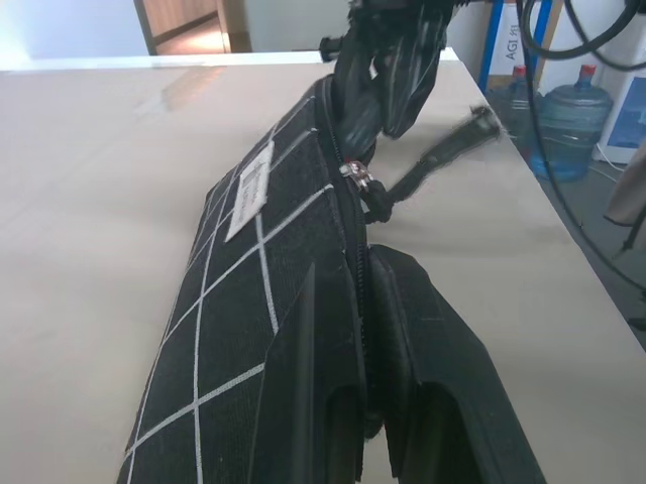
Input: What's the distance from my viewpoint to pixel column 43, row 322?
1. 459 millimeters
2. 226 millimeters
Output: 2
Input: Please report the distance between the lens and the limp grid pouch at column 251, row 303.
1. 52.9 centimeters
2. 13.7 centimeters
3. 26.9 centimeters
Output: 2
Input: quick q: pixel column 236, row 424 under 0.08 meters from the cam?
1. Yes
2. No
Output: 2
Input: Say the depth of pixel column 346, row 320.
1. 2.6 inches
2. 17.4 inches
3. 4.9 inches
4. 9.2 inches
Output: 1
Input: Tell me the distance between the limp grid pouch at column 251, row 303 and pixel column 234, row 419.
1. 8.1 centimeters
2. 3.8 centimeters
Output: 2
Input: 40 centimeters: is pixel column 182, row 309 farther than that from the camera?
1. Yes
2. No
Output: 2
